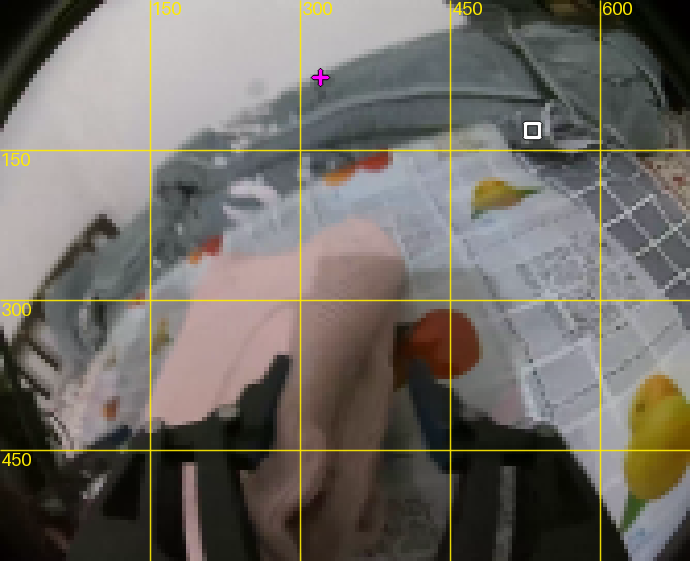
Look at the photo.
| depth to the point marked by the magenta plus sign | 39.3 centimetres |
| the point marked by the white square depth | 18.6 centimetres |
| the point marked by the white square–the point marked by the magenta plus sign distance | 41.1 centimetres |
